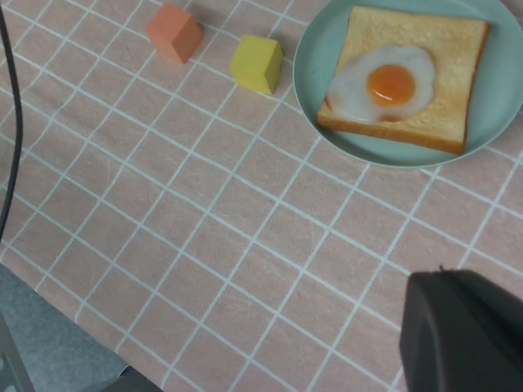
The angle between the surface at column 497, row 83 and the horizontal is 14°.
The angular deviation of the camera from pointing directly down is 22°.
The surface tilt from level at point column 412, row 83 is 4°.
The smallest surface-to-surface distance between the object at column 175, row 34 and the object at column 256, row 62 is 55 mm.
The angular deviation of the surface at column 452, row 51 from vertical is 81°.
